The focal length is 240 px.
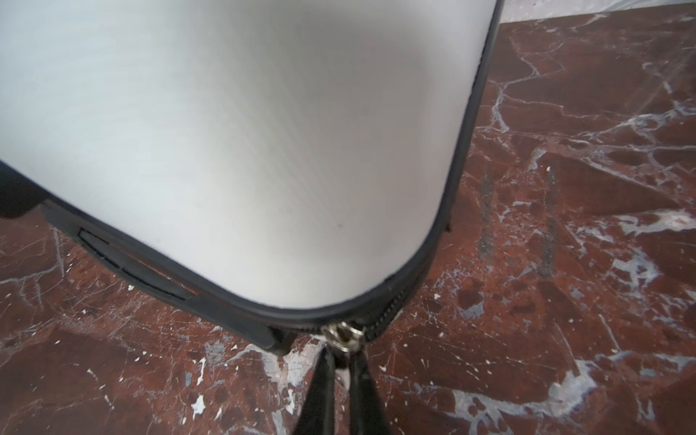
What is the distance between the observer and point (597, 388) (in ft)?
0.477

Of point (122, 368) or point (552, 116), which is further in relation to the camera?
point (552, 116)

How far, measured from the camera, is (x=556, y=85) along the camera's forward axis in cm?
28.4

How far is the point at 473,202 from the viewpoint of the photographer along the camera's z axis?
22.1 cm

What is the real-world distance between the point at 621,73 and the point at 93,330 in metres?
0.591

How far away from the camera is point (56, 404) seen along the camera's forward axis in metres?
0.186

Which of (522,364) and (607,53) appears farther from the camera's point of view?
(607,53)

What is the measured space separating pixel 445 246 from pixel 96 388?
29.2 cm

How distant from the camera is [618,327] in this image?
159 mm

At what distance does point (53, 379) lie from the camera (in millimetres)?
196

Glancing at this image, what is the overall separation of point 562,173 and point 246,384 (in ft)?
1.022

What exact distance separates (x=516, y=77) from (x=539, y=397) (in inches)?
12.64

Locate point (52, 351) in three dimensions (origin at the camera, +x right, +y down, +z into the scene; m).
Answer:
(-0.245, 0.105, 0.209)

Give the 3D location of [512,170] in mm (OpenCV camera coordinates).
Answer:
(164, -43, 233)

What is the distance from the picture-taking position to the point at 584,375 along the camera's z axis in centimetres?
14.9

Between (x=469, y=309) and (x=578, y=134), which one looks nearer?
(x=469, y=309)

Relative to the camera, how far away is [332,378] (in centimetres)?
7.6
